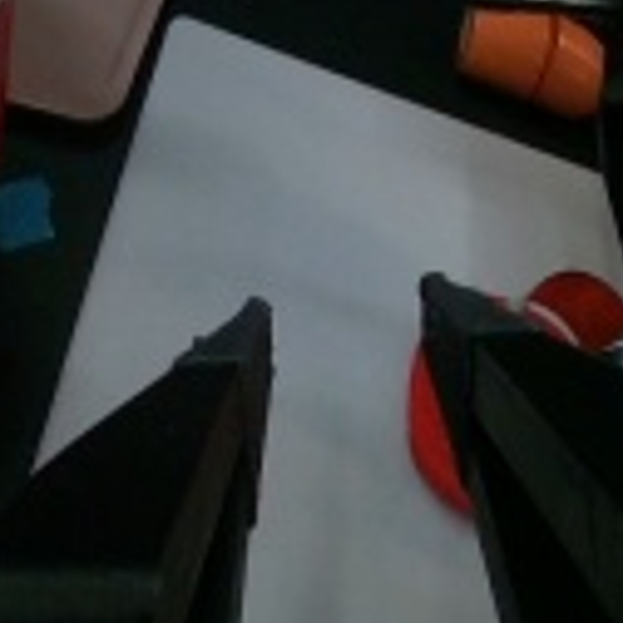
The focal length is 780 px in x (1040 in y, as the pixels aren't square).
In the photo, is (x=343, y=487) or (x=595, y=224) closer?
(x=343, y=487)

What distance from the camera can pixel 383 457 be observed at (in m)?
0.290

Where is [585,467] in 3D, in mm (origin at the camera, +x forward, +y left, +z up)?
(82, -29, -12)

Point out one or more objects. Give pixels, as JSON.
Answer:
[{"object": "dough", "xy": [566, 318]}]

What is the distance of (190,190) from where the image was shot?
1.063 ft

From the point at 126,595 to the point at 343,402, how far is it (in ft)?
0.736

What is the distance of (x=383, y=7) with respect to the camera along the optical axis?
0.413 metres

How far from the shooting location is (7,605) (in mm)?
74

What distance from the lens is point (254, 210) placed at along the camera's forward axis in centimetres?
32.7

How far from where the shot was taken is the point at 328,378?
299 millimetres

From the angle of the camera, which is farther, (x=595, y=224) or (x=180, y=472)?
(x=595, y=224)

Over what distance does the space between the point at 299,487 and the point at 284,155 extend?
120 mm

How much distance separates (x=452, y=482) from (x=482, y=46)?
17.7 cm

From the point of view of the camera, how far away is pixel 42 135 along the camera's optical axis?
0.320m

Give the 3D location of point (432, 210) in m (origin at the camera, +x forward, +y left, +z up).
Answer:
(0.351, -0.055, 0.035)

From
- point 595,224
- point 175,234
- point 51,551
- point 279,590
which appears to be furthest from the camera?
point 595,224

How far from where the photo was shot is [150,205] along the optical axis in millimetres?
316

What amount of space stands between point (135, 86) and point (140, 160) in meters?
0.036
